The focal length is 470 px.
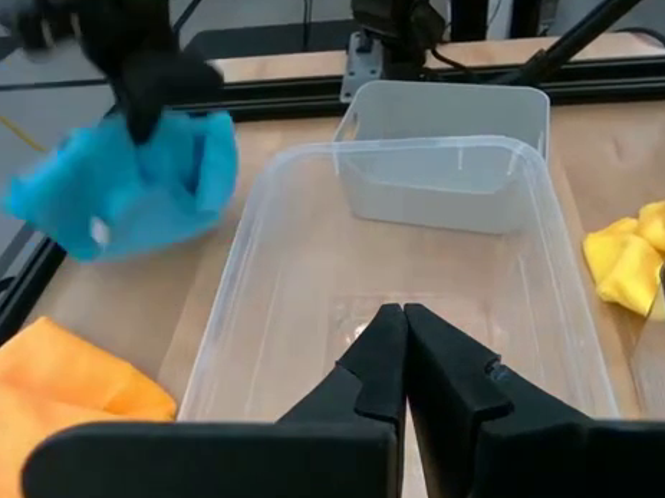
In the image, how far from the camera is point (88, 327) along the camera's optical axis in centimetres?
44.3

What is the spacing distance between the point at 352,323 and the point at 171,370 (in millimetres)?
157

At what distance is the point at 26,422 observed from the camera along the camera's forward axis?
34.0 centimetres

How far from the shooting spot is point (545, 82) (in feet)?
1.857

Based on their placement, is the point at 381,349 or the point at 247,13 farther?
the point at 247,13

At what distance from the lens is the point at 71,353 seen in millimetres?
393

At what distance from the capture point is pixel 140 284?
0.469 metres

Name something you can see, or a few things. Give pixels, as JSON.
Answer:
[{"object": "blue cloth", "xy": [127, 180]}]

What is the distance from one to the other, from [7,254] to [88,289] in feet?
5.650

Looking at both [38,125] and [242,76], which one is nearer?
[242,76]

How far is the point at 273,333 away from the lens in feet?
1.335

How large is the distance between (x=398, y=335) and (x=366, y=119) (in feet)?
1.484

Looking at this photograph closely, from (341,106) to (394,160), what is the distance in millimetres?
306

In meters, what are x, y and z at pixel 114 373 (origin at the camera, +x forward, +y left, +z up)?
(0.378, 0.173, -0.099)

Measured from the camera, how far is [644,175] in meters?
0.461

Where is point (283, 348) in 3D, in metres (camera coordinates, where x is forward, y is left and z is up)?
(0.395, 0.040, -0.084)

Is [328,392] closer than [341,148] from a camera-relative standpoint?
Yes

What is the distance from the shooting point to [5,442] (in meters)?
0.335
